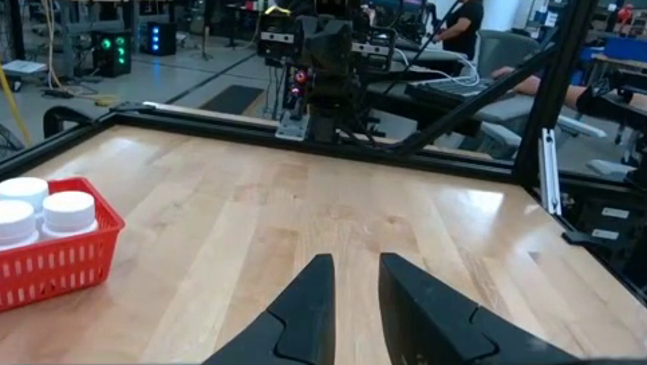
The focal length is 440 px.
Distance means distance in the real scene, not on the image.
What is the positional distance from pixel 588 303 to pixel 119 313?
1.484 ft

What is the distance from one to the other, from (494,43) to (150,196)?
5.126 ft

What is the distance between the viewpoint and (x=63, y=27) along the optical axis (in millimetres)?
3452

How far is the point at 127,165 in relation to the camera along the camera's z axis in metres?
0.606

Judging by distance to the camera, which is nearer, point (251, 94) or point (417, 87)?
point (417, 87)

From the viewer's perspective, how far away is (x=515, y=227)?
1.983ft

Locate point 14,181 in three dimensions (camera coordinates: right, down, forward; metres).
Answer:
(-0.259, 0.000, 0.353)

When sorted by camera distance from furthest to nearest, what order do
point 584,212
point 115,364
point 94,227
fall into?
1. point 584,212
2. point 94,227
3. point 115,364

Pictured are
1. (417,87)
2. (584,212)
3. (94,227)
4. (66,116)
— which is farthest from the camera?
(417,87)

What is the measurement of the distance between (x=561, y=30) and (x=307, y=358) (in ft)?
2.591

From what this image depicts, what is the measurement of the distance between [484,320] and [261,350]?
3.6cm

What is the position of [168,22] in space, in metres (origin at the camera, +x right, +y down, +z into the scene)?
(-1.524, -1.564, 4.218)

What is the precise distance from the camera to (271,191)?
0.595 metres

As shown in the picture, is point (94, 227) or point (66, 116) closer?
point (94, 227)

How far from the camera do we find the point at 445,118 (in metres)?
0.804

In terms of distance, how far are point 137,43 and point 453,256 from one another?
433.2 cm

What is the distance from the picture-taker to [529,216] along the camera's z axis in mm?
649

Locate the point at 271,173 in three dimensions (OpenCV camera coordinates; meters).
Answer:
(-0.080, -0.013, 0.659)

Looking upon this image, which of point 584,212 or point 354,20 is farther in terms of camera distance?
point 584,212

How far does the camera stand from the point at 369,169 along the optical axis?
737 mm

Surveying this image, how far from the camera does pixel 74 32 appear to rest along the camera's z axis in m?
3.505

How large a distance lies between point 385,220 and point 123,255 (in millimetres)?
314

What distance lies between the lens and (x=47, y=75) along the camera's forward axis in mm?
3441
